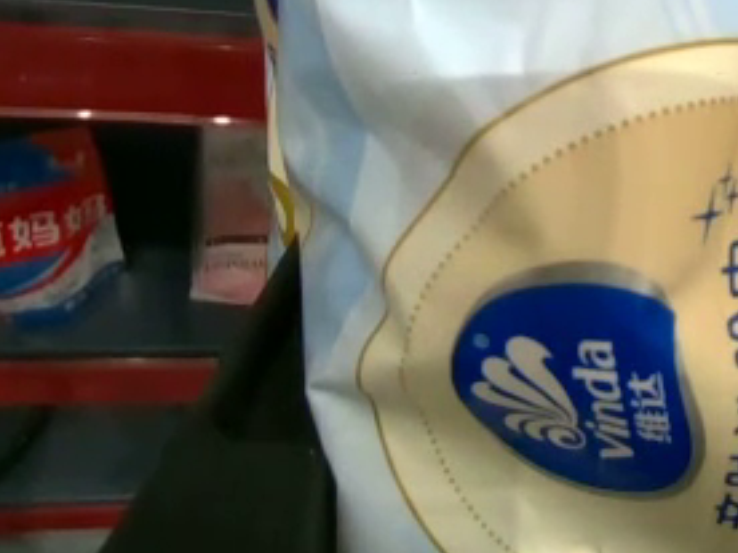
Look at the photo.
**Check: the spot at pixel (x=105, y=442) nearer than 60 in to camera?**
Yep.

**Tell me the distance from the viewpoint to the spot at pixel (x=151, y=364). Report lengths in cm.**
73.2 cm.

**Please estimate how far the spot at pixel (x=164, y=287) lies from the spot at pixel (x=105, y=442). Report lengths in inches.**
14.8 in.

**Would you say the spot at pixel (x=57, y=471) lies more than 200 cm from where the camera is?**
Nope.

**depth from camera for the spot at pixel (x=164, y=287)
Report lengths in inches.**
29.6 in.

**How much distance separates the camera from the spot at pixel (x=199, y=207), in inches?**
29.4 in.

